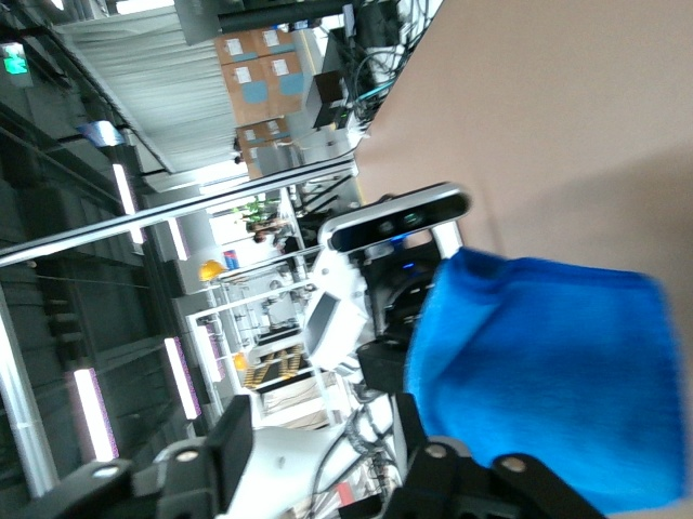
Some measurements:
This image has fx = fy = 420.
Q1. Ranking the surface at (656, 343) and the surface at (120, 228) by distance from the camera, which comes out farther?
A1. the surface at (120, 228)

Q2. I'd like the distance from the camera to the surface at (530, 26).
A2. 49.6 cm

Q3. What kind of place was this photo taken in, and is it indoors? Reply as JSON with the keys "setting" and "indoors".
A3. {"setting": "workshop or warehouse-like space", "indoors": true}

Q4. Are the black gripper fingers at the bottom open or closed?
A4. The gripper is open, with a wide gap between its fingers.

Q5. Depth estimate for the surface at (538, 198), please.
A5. 56.9 cm

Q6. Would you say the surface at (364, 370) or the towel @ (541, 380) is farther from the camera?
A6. the surface at (364, 370)

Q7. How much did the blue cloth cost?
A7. Can't tell from the photo.

